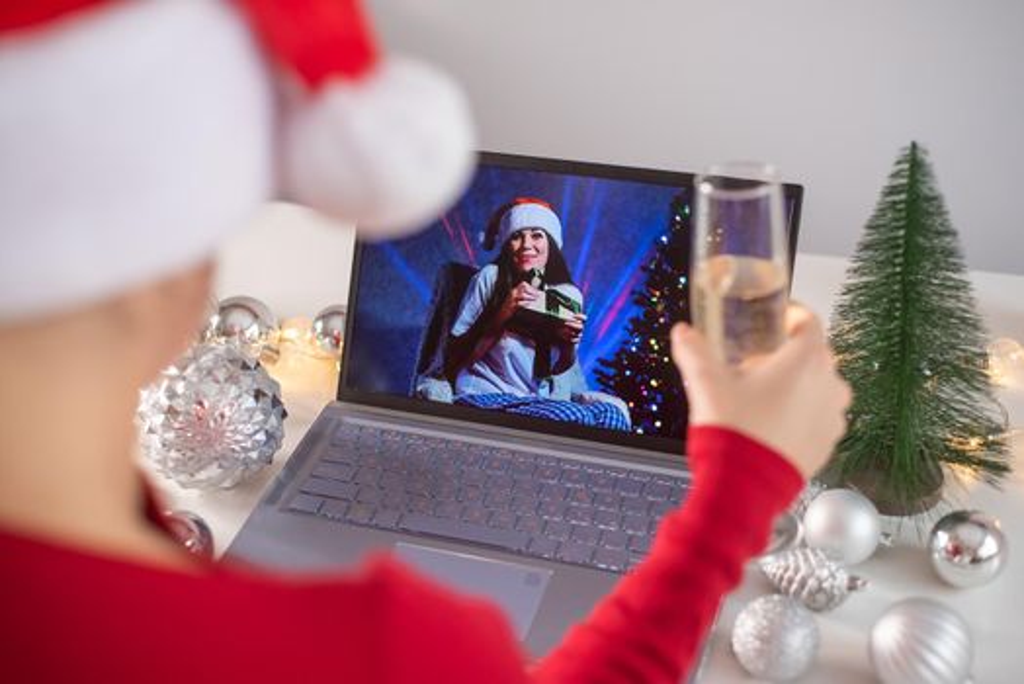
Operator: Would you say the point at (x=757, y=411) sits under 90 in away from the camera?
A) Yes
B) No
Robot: A
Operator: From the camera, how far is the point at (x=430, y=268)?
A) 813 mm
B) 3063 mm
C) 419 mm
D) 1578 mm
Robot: D
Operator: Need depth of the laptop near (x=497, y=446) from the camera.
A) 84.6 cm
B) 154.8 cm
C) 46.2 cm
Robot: B
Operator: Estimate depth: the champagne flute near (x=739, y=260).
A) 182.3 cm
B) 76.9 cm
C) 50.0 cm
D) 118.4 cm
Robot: D
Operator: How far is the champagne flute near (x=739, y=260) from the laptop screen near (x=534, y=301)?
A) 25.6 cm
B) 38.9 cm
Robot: B
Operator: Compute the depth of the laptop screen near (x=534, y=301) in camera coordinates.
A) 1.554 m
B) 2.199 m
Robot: A
